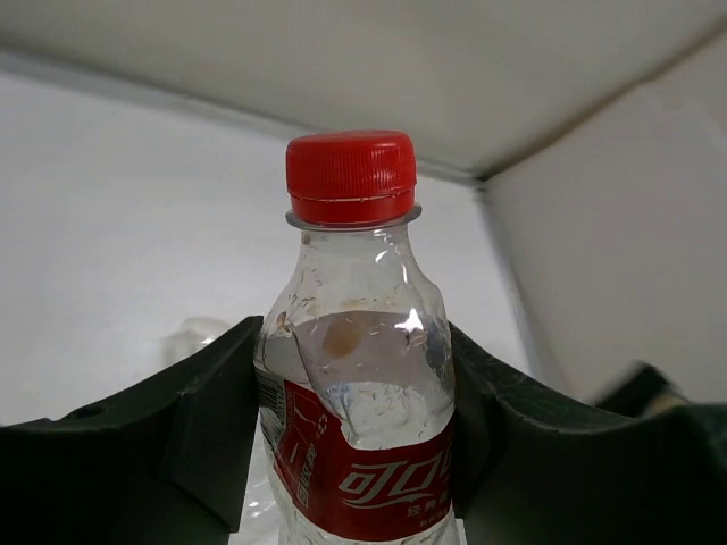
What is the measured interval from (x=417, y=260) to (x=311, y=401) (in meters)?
0.65

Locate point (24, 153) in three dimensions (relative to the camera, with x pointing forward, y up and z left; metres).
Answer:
(0.452, 0.129, 0.352)

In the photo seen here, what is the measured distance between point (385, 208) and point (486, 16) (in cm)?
61.2

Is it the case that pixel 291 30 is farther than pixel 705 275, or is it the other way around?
pixel 705 275

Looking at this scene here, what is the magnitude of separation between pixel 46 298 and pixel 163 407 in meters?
0.43

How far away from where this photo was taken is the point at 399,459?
10.0 cm

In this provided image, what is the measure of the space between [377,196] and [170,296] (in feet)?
1.45

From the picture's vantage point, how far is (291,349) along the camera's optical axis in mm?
106

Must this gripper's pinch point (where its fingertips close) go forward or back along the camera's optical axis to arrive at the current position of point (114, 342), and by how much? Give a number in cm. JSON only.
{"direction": "forward", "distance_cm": 28.6}

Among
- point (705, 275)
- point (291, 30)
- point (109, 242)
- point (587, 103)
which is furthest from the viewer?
point (587, 103)

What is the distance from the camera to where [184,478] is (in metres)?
0.08

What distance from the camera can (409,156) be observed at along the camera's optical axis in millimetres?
104

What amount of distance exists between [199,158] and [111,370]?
0.28m

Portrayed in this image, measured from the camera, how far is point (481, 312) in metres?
0.79

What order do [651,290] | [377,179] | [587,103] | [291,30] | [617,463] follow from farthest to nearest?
[587,103] → [651,290] → [291,30] → [377,179] → [617,463]

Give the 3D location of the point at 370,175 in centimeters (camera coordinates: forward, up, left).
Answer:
(9.8, 2.3, -0.1)

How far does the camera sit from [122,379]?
42.8 centimetres

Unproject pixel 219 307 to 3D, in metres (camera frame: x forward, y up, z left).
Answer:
(0.511, -0.032, 0.169)

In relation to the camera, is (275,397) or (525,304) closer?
(275,397)

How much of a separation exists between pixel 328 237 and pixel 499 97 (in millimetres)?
748

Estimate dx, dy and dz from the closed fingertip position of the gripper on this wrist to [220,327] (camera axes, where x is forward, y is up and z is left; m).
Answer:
(0.354, -0.039, 0.160)

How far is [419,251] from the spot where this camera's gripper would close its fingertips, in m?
0.61

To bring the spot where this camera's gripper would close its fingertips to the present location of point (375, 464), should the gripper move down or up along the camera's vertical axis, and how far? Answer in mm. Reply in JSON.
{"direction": "down", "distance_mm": 26}

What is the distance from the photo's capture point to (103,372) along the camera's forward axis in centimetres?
42.1

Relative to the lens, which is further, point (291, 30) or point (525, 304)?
point (525, 304)

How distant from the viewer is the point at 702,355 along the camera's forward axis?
689 millimetres

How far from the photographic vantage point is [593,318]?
0.81m
